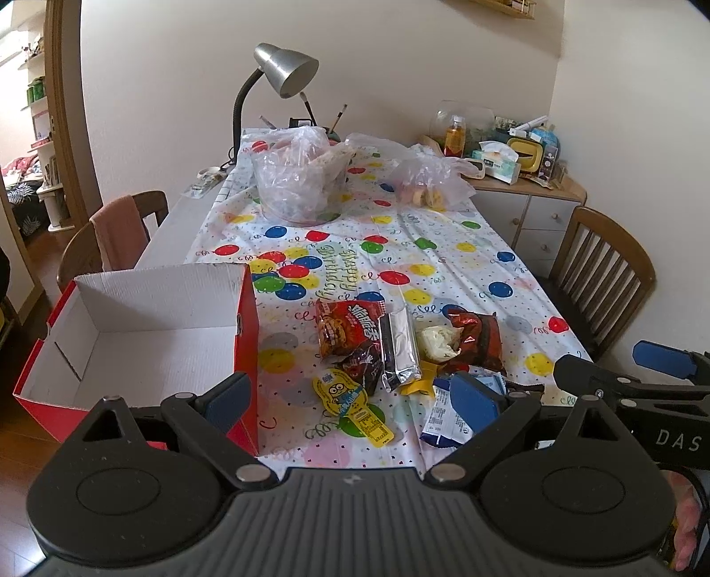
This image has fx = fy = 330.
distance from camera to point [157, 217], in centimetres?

The camera is 85.1 cm from point [157, 217].

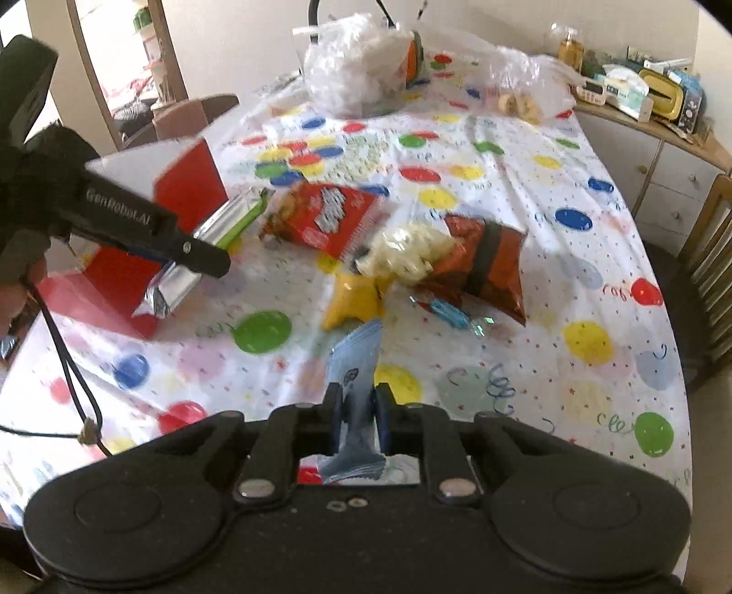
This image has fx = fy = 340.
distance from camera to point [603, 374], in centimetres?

The camera is 22.3 cm from point [603, 374].

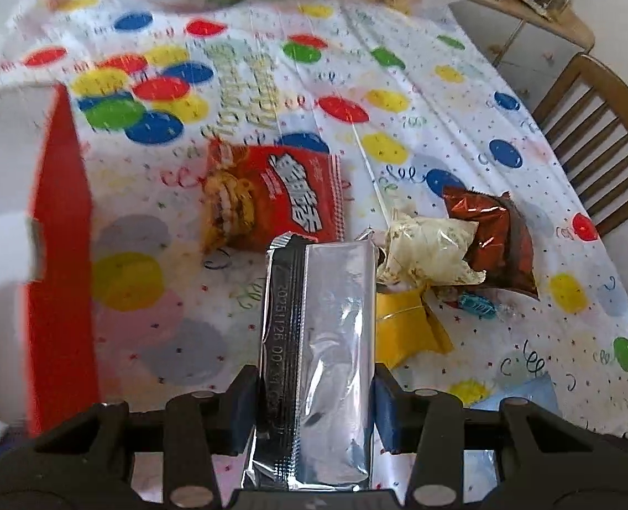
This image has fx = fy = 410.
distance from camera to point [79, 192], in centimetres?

The camera is 22.0 cm from point [79, 192].

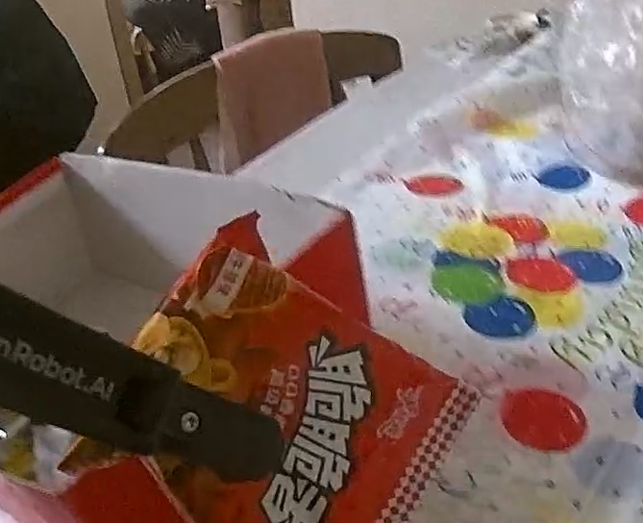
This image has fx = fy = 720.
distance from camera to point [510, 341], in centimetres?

The camera is 42.8 cm from point [510, 341].

